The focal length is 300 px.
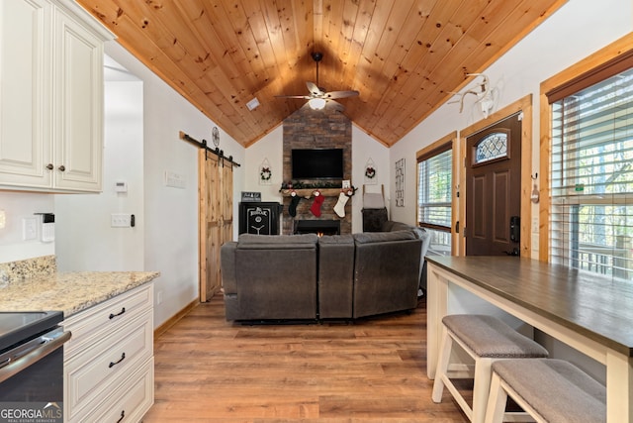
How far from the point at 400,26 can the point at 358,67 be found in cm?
126

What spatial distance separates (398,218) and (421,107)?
2.34 meters

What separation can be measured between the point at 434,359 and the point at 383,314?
1191 mm

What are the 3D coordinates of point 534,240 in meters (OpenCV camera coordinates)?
(1.56, 0.21, 2.12)

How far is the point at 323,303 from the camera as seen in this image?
3016 millimetres

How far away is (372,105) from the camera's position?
16.2ft

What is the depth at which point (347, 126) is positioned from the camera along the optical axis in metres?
6.43

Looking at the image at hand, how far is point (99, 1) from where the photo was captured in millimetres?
1905

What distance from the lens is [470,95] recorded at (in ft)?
9.78

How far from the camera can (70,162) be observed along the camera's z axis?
1.53 meters

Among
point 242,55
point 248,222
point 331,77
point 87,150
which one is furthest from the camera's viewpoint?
point 248,222

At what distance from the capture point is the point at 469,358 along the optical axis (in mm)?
1979

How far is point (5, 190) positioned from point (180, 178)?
178 cm

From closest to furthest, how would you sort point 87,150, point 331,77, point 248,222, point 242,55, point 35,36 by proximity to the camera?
point 35,36, point 87,150, point 242,55, point 331,77, point 248,222

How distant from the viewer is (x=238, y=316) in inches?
118

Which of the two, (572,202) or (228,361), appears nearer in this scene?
(572,202)

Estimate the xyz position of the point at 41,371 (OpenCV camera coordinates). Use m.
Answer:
(-0.94, 0.55, 1.01)

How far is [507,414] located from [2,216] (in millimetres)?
2656

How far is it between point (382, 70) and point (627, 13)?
2.43m

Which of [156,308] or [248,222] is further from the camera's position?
[248,222]

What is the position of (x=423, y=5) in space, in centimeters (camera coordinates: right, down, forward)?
(86, -166, 239)

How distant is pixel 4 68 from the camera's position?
122 centimetres

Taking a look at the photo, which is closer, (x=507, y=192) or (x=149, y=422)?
(x=149, y=422)
